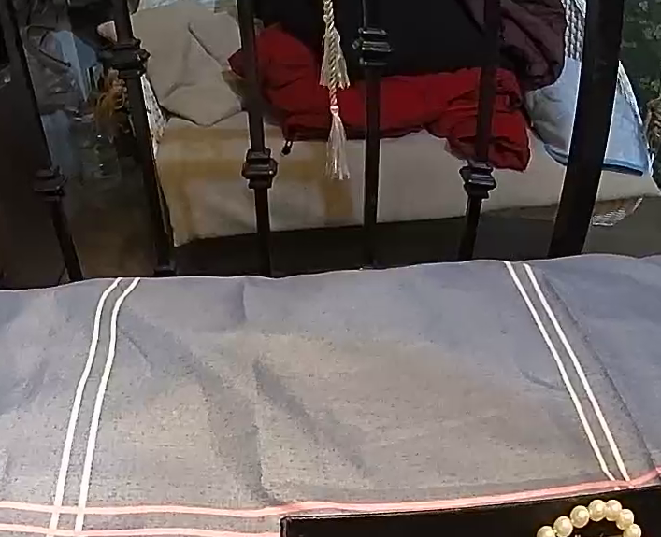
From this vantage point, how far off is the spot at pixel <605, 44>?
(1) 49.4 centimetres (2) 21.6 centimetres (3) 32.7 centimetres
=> (1) 49.4 centimetres
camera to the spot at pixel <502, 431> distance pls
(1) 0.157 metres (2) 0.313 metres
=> (2) 0.313 metres
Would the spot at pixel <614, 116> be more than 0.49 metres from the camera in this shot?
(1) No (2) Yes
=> (2) Yes
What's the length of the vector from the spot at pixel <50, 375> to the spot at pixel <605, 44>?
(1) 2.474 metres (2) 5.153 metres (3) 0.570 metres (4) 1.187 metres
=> (3) 0.570 metres
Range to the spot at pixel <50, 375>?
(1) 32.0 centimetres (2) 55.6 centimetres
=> (1) 32.0 centimetres
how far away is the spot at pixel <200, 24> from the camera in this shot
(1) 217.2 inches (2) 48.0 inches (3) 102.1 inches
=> (2) 48.0 inches
